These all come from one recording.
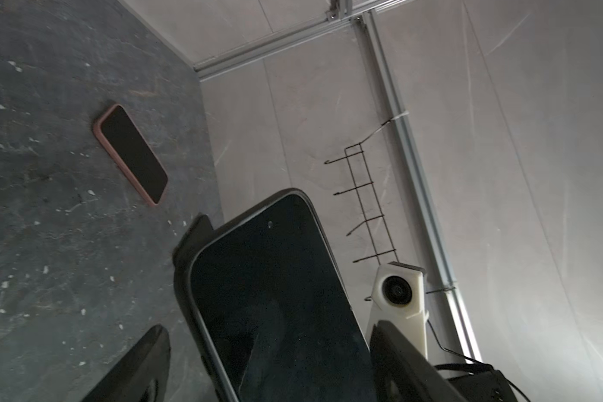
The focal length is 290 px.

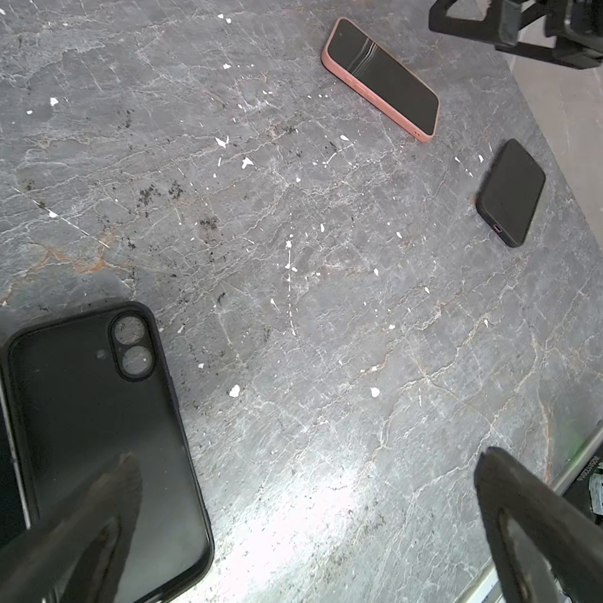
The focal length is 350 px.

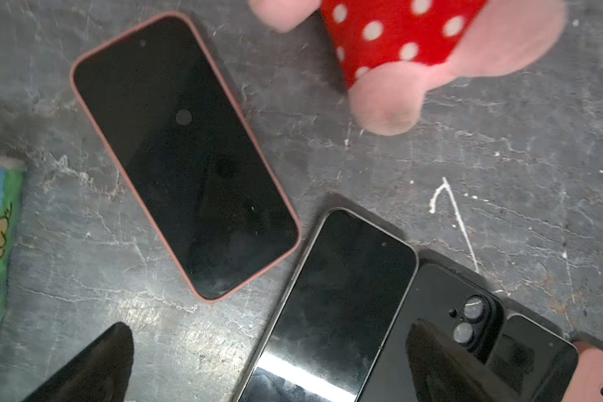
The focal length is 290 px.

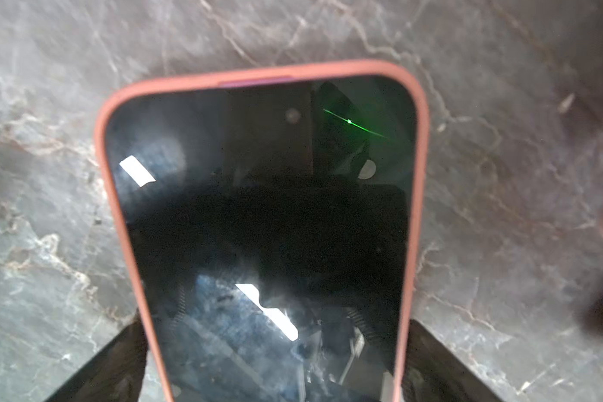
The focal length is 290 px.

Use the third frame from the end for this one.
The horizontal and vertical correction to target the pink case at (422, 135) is 0.127 metres to the right and 0.049 metres up.
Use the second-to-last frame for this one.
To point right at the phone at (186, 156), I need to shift 0.050 metres to the left and 0.023 metres up.
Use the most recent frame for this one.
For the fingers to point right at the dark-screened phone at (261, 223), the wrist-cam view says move up.
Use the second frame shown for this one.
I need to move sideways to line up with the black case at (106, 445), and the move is 0.113 metres to the left.
